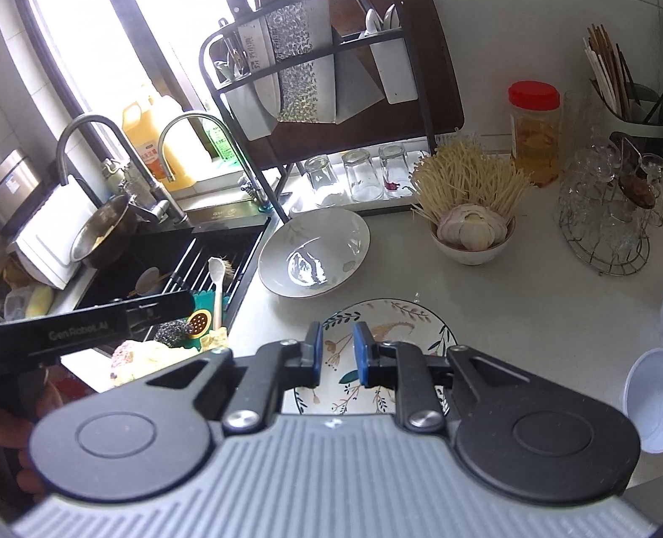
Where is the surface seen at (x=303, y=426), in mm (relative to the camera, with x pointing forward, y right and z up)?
(55, -5, -31)

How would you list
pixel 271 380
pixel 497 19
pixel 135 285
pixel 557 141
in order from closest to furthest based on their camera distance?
1. pixel 271 380
2. pixel 497 19
3. pixel 557 141
4. pixel 135 285

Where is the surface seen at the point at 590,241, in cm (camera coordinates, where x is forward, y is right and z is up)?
(32.1, 36.0, 3.3)

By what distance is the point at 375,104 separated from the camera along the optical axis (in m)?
0.417

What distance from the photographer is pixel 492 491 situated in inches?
1.39

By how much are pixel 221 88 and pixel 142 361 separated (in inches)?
18.65

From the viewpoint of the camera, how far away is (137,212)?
2.290 ft

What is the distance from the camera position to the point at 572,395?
0.052 meters

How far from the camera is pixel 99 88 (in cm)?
73.4

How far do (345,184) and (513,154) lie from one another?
32.8 centimetres

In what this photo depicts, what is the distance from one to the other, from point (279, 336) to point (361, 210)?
0.259 metres

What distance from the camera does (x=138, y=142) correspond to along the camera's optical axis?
70.1 centimetres

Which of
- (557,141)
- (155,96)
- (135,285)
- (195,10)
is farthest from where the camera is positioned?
(135,285)

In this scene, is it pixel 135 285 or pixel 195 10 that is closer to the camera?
pixel 195 10

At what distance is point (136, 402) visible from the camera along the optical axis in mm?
55

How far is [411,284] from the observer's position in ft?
1.384

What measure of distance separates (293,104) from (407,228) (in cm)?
26.5

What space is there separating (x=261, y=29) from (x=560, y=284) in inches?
20.77

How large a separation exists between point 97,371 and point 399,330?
0.625 m

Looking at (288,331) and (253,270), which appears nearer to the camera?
(288,331)

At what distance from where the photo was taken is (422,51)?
370 mm

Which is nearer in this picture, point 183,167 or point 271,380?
point 271,380

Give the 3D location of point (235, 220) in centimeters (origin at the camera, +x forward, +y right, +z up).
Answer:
(67.8, -21.8, 10.9)
